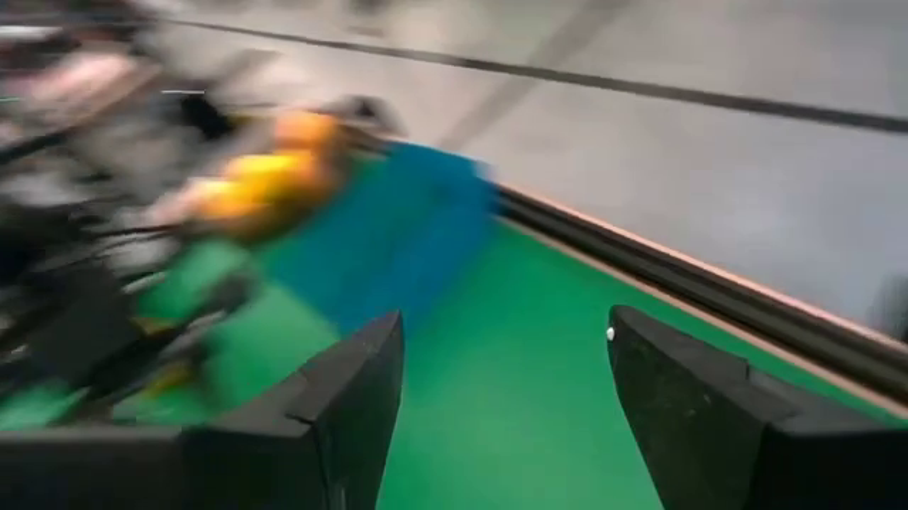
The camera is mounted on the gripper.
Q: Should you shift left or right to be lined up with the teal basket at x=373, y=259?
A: left
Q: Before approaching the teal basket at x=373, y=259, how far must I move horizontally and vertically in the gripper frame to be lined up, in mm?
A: left by 91, down by 114
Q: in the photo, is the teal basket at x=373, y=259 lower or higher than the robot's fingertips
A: higher
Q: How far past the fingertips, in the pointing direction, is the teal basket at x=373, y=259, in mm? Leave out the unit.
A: 336
